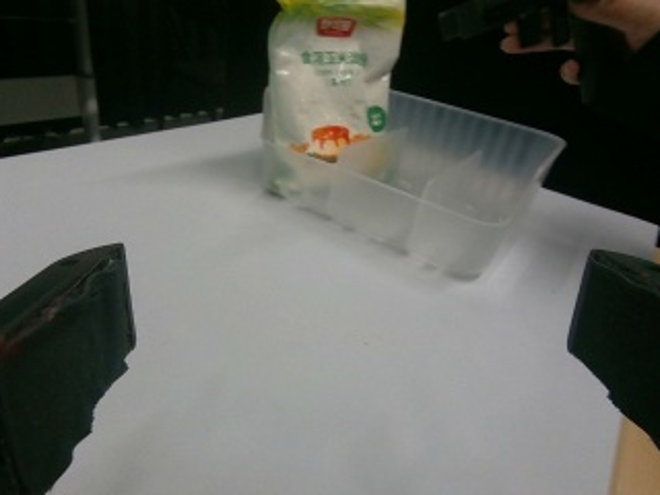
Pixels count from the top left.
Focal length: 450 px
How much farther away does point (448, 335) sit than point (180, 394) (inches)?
Looks like 2.8 in.
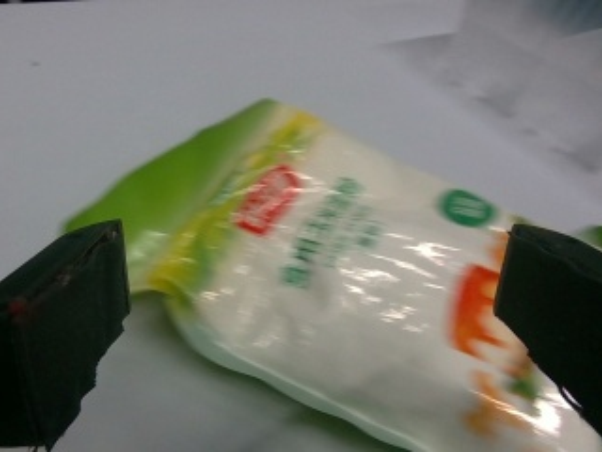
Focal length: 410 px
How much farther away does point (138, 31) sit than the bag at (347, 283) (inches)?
Looks like 5.9 in.
